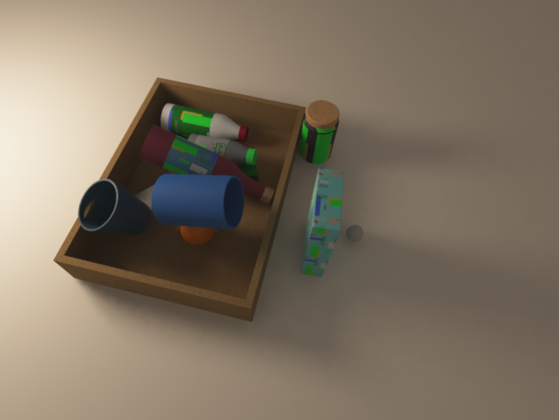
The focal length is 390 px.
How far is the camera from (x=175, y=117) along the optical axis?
0.74m

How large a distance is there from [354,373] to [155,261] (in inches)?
14.34

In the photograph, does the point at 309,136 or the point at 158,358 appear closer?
the point at 158,358

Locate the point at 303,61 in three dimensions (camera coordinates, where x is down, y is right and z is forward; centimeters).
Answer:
(-35.1, 5.7, 91.6)

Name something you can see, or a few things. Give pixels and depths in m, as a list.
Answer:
- box [323,222]: 0.506 m
- mug [198,201]: 0.537 m
- cup [123,215]: 0.585 m
- bottle [227,149]: 0.688 m

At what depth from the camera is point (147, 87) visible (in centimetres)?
85.2

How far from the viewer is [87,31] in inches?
36.91

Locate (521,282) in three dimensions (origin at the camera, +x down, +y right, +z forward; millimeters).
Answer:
(124, 415, 661)

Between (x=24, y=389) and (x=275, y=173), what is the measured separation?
20.49 inches

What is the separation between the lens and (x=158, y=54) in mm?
907

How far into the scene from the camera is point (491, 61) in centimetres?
94.7

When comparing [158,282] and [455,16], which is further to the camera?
[455,16]

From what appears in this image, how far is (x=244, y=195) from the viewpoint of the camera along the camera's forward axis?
2.363 feet

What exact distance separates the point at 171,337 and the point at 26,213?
354mm

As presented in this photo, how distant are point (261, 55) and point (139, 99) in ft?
1.00

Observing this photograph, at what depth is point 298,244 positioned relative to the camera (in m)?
0.68

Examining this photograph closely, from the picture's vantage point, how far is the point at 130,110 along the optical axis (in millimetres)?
817

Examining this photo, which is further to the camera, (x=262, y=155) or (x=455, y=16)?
(x=455, y=16)
